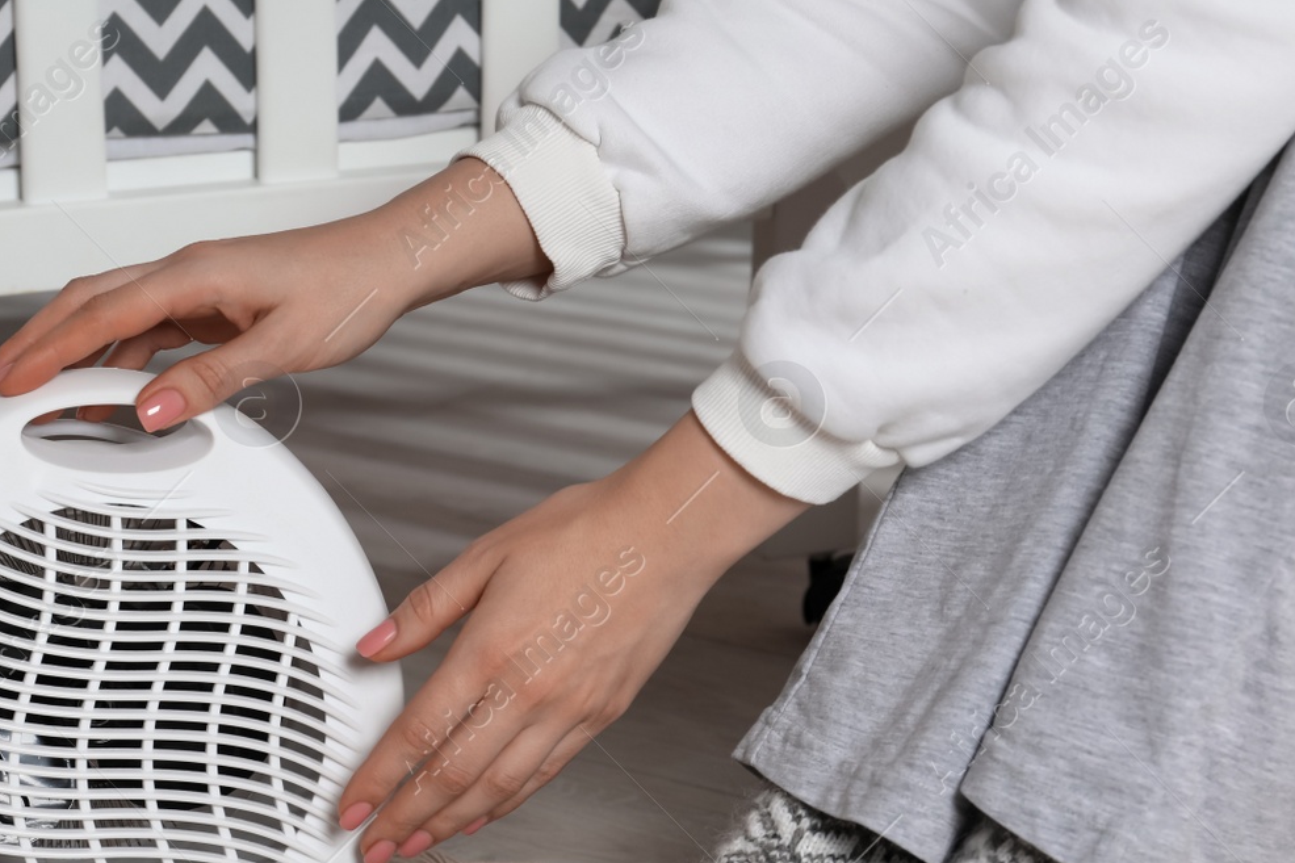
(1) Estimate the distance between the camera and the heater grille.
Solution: 1.102 m
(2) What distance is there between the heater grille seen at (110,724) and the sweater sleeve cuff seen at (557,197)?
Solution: 0.271 m
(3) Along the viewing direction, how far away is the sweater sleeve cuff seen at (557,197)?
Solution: 1.167 m
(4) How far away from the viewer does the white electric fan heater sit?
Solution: 1.094 m
